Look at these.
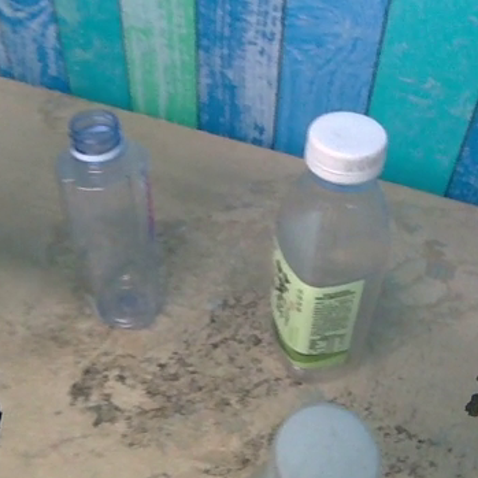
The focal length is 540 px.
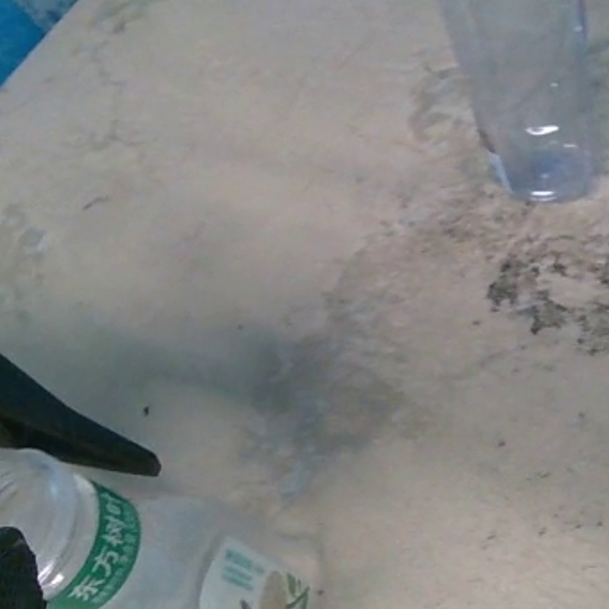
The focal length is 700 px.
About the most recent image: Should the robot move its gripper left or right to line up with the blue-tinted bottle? right
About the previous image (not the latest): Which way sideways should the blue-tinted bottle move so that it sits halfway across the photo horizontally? right
